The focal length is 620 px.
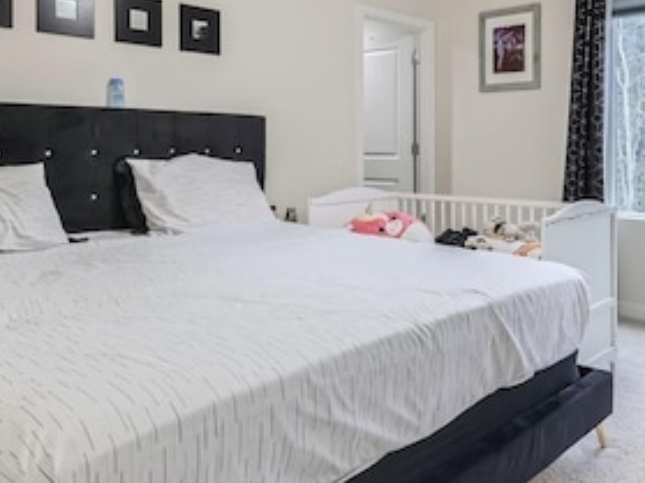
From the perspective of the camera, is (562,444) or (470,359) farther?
(562,444)

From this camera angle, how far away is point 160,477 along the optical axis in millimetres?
1050

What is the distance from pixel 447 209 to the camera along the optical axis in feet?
13.9

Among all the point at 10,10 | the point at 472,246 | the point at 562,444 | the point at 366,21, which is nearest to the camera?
the point at 562,444

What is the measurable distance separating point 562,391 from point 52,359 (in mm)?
1529

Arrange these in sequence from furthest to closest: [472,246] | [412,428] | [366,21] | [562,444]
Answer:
1. [366,21]
2. [472,246]
3. [562,444]
4. [412,428]

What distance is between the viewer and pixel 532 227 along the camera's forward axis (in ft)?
11.4

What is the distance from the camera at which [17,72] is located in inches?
110

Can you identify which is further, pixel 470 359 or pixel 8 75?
pixel 8 75

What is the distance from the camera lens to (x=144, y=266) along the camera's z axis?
2116mm

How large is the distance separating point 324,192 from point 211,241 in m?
1.57

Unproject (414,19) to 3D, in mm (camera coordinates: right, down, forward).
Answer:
(721, -1723, 4546)

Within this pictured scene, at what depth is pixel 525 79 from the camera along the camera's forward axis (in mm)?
4261

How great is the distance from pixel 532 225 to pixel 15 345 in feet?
9.30

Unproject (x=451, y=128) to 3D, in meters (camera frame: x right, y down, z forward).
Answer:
(1.04, -0.92, 4.78)

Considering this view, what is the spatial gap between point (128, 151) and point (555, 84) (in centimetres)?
285

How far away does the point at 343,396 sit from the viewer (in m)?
1.33

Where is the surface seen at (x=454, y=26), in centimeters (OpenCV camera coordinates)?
(105, -172, 466)

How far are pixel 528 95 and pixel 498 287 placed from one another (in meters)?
2.88

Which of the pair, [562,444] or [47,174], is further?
[47,174]

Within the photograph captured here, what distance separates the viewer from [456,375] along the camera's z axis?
63.1 inches

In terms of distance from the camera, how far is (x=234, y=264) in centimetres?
216

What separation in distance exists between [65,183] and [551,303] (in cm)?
212
